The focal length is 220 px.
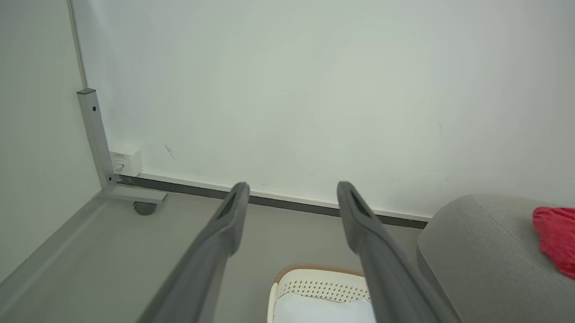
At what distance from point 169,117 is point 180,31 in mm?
256

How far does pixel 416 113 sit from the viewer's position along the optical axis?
2.291ft

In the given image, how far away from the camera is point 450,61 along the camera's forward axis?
2.032 ft

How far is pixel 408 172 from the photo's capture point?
0.809 metres

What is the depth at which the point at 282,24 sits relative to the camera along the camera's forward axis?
580mm

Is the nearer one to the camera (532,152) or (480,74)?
(480,74)

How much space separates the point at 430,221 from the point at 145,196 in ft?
2.962

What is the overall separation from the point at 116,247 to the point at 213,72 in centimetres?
57.5

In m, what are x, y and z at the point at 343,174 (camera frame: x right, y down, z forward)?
(0.207, 0.011, 0.813)

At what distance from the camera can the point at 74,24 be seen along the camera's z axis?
48.0 centimetres

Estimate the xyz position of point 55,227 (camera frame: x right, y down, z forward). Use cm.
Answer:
(-57.6, 14.0, 51.5)

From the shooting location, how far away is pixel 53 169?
48.7cm

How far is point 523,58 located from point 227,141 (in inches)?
37.09

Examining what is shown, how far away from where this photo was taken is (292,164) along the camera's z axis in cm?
79.3

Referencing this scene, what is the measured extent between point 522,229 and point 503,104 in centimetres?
44.2

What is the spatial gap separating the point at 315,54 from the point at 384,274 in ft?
2.172

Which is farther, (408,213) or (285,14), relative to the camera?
(408,213)

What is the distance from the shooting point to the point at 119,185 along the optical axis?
2.317ft

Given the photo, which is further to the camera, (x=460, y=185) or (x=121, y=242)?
(x=460, y=185)

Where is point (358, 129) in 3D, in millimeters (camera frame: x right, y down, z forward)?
(235, -138, 727)

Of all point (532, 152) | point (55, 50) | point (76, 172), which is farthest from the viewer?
point (532, 152)

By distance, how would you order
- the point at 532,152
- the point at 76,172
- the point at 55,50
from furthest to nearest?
the point at 532,152 > the point at 76,172 > the point at 55,50

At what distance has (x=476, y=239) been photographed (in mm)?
510
